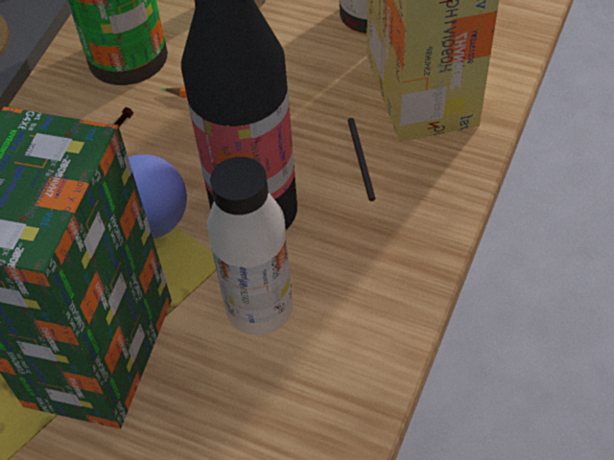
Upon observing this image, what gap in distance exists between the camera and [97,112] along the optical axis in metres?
0.70

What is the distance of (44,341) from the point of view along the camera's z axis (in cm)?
46.5

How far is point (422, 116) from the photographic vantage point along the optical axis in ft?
2.13

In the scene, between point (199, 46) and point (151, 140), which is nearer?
point (199, 46)

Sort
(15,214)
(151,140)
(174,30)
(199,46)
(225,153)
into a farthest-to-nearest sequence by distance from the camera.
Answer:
(174,30)
(151,140)
(225,153)
(199,46)
(15,214)

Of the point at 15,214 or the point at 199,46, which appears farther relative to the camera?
the point at 199,46

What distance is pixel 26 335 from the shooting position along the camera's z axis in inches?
18.30

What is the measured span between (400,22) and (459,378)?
72.2cm

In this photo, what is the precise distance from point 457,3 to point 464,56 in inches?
1.87

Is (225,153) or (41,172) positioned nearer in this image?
(41,172)

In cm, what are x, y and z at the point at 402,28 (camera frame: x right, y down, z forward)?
(6.1, -12.9, 58.7)

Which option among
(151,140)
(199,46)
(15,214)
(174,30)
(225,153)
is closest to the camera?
(15,214)

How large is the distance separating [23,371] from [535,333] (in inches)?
34.74

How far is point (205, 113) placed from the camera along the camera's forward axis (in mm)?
524

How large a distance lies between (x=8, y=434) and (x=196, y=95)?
0.750ft

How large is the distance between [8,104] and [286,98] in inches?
10.70

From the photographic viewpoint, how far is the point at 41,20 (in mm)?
740

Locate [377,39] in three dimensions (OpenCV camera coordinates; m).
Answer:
(0.051, -0.139, 0.668)

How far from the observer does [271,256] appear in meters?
0.51

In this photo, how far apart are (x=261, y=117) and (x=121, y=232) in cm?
10.6

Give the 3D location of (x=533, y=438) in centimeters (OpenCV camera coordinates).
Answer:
(28.7, 26.4, 116.0)

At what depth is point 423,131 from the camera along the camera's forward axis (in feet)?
2.17

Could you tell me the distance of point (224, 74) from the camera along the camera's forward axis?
0.50 meters
